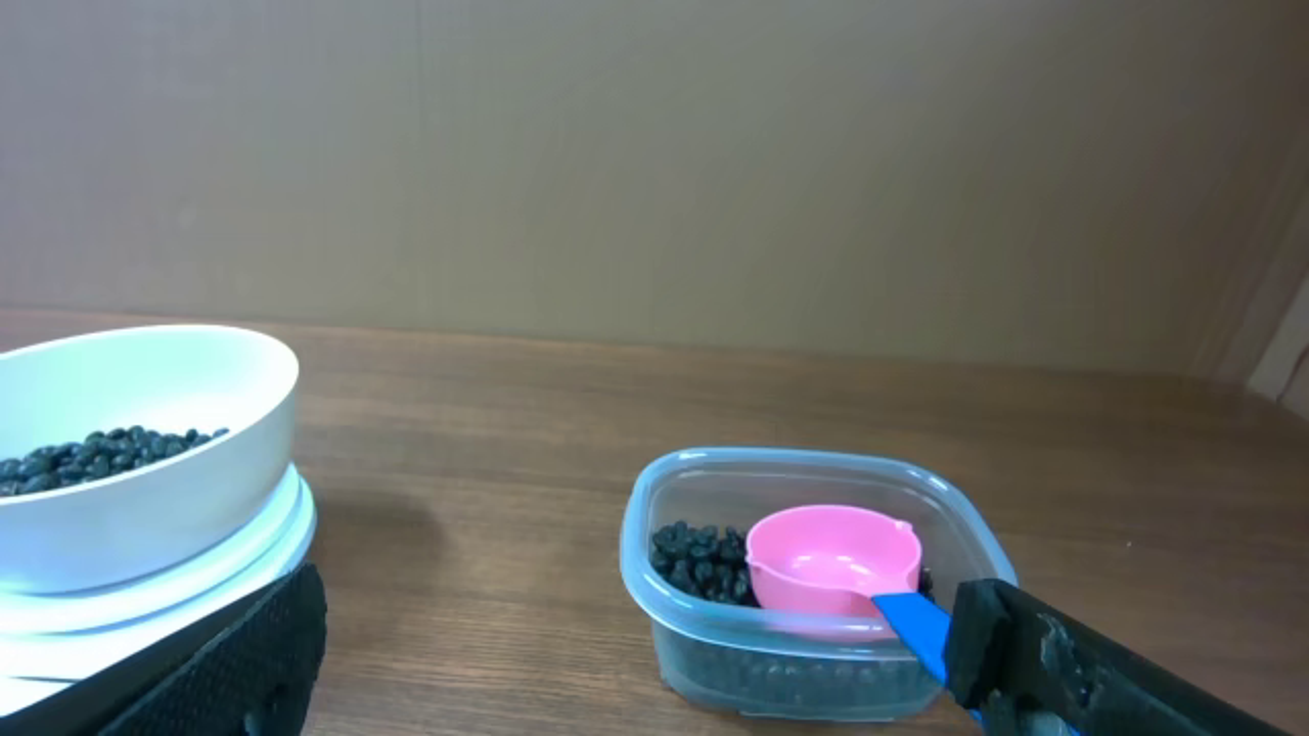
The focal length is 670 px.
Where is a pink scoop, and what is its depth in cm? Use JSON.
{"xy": [833, 555], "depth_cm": 31.0}
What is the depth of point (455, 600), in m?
0.338
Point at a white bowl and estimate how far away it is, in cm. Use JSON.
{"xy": [178, 377], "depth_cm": 37.7}
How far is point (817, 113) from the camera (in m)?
0.551
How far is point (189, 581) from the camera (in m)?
0.292
